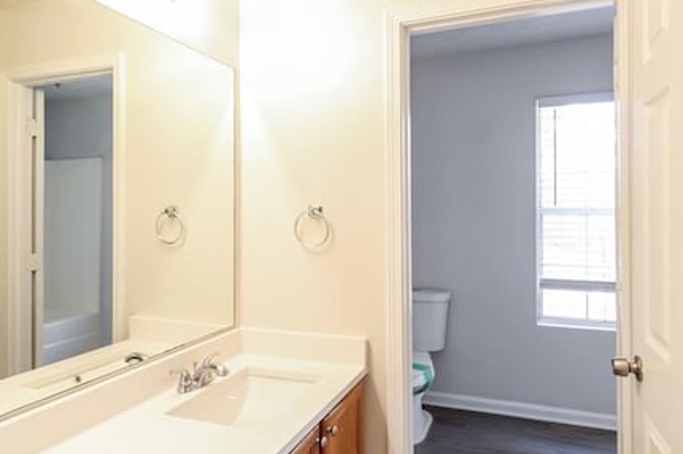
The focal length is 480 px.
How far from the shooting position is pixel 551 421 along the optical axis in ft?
10.4

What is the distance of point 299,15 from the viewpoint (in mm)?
1909

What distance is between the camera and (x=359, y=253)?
182 cm

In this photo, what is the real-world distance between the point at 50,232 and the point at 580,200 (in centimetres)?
313

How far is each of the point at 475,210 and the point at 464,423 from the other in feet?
4.78

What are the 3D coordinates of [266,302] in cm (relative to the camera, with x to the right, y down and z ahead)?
(-31, 31, 197)

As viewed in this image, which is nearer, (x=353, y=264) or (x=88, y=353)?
(x=88, y=353)

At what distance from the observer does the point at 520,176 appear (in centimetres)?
329

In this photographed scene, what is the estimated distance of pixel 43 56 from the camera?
4.10 feet

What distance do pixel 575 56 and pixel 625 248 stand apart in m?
2.14

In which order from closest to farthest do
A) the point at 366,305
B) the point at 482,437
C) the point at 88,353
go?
the point at 88,353 < the point at 366,305 < the point at 482,437

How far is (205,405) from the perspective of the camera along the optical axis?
61.7 inches

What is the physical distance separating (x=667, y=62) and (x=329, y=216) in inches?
45.8

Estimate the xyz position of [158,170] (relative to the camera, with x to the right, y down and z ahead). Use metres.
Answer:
(-0.65, -0.20, 1.69)

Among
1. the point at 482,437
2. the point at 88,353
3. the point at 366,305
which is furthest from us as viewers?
the point at 482,437

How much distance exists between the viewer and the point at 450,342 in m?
3.47

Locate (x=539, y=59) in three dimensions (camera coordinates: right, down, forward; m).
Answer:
(1.34, -1.14, 3.23)

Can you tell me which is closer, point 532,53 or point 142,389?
point 142,389

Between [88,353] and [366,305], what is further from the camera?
[366,305]

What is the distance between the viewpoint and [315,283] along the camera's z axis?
6.20 ft

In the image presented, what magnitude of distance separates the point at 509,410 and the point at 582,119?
2.06 m

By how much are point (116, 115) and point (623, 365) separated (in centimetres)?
170

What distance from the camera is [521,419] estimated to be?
10.6 feet
